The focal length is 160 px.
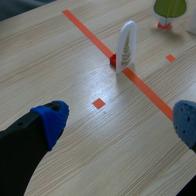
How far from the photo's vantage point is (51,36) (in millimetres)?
438

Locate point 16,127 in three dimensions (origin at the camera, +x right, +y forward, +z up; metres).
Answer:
(-0.040, 0.080, -0.015)

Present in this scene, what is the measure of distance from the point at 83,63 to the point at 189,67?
25.4cm

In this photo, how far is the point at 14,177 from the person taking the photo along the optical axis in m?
0.076

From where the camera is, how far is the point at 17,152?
0.255 feet

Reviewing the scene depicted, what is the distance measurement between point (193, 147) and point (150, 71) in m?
0.293

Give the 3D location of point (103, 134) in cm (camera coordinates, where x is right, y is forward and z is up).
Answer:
(1.1, 30.2, -6.9)

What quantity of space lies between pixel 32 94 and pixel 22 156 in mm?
291

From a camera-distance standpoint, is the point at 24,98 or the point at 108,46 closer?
the point at 24,98

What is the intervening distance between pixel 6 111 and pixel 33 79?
0.296 feet

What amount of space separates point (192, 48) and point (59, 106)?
0.416 metres

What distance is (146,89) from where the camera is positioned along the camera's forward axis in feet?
1.134

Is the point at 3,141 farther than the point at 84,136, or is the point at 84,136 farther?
the point at 84,136

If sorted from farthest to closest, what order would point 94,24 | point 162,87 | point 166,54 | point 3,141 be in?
1. point 94,24
2. point 166,54
3. point 162,87
4. point 3,141

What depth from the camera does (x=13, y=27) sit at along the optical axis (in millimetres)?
460

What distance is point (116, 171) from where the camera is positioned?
0.269 meters

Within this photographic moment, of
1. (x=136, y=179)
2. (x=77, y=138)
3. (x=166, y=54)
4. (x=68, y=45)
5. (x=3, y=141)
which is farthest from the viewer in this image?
(x=68, y=45)

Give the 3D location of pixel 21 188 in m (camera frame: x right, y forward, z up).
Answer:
(-0.038, 0.081, -0.045)

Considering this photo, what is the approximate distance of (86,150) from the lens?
289mm

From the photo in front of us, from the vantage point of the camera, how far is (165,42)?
41.2cm

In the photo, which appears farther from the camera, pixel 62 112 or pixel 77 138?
pixel 77 138

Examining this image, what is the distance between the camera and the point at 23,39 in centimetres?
43.7

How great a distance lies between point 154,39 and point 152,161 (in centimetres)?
30.8
